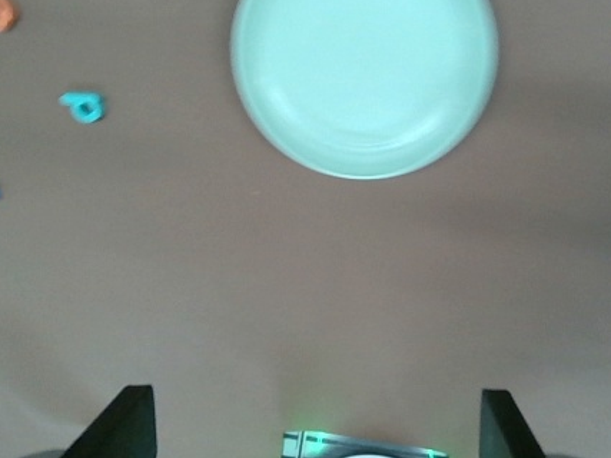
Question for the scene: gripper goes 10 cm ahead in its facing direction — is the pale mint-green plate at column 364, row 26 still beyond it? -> Yes
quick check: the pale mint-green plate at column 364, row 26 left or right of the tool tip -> It's right for the pale mint-green plate at column 364, row 26.
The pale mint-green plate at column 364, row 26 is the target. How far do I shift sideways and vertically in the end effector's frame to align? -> Move the gripper 1.7 cm right and 16.3 cm up.
